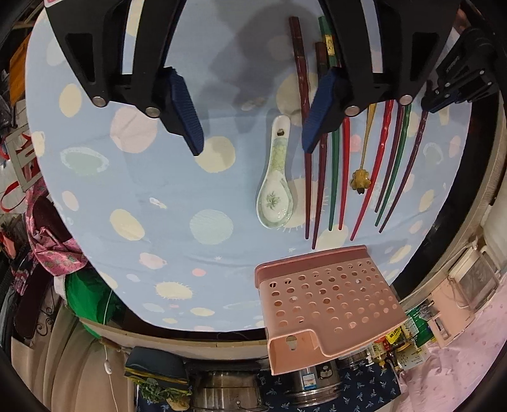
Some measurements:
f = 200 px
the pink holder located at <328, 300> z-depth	20.2 centimeters.
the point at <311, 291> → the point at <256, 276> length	8.4 centimeters.
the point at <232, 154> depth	16.8 centimeters.
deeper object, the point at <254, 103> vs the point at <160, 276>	The point at <160, 276>.
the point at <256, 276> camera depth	26.5 centimeters.
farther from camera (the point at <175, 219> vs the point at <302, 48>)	The point at <175, 219>.
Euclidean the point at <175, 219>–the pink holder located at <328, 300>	20.1 centimeters.
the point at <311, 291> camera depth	21.4 centimeters.
